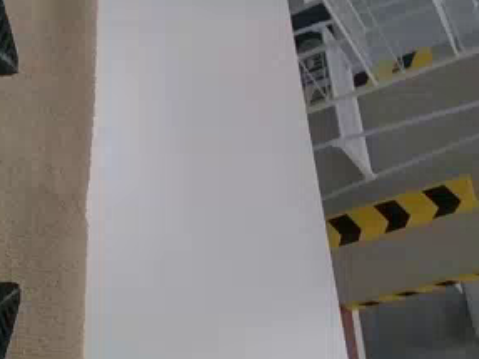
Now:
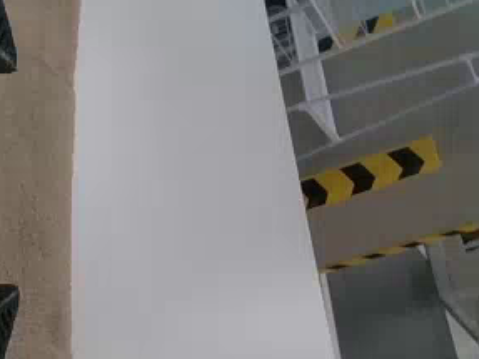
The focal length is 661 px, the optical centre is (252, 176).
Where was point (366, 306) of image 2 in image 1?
[399, 343]
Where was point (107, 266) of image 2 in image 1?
out of view
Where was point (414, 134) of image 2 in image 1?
[451, 172]
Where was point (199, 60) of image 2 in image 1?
[227, 123]
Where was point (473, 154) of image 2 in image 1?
out of view
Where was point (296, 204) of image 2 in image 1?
[325, 267]
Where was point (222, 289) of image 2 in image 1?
out of view
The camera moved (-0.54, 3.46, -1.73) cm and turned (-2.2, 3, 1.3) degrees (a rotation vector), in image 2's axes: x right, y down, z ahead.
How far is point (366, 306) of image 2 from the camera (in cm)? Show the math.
Match in image 1: (399, 343)
Lens distortion: small
Corrected for the turn = (399, 343) rotated by (2.2, -3, -1.3) degrees = (365, 312)
Shift in y = 312 - 306 = 6 px, too small to triangulate
Depth by eye ~ 401.2 cm
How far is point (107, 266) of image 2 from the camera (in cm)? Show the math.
Match in image 1: out of view, so can't triangulate
Depth by eye ~ 34.4 cm
